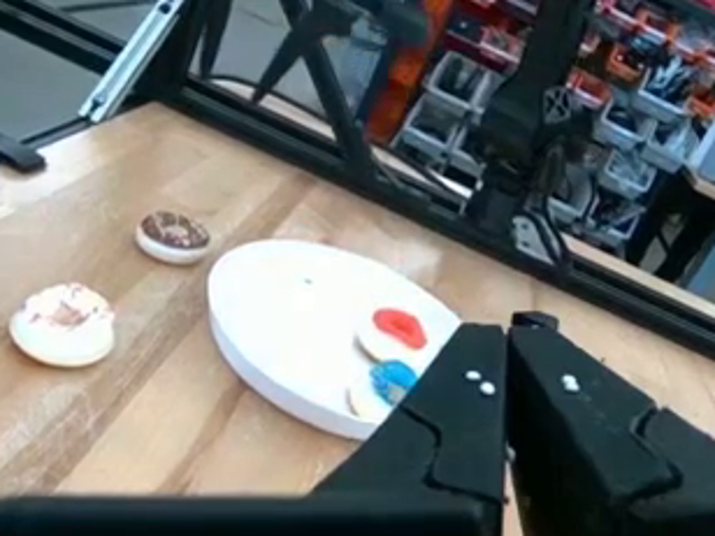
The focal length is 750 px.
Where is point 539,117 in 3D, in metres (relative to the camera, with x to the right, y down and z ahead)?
(0.170, -0.140, 0.677)

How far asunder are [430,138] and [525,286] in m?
1.74

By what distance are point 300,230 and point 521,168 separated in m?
0.24

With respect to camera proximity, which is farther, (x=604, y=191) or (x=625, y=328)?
(x=604, y=191)

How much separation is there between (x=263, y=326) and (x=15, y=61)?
269.8cm

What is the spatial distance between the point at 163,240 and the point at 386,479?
18.66 inches

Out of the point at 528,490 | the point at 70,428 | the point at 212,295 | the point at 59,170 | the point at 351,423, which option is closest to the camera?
the point at 528,490

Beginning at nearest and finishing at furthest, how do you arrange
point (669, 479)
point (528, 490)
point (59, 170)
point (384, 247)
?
point (669, 479) → point (528, 490) → point (59, 170) → point (384, 247)

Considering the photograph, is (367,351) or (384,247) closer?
(367,351)

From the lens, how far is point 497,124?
0.70 meters

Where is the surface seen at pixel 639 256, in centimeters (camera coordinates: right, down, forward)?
(85.9, -3.5, 221.5)

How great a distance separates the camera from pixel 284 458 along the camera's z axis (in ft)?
1.30

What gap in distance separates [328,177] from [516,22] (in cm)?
179.8

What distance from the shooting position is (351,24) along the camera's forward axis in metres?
0.44

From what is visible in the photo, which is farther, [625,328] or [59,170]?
[625,328]

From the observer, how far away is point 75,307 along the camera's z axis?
0.41m

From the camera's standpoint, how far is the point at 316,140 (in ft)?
2.56

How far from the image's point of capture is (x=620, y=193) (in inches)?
85.34

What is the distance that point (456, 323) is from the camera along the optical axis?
22.10 inches

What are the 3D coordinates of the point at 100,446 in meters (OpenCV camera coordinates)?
(-0.115, 0.080, 0.360)

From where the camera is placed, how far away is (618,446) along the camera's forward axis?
0.217ft

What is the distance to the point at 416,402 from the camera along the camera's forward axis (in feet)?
0.25

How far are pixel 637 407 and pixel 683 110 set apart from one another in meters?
2.23
